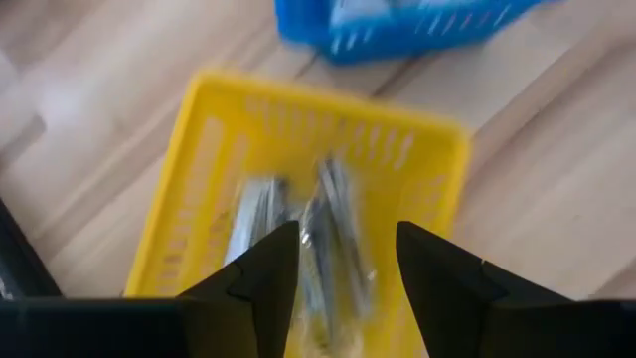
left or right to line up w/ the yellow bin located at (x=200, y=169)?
Left

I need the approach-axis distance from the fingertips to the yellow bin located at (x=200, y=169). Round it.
About 0.04 metres

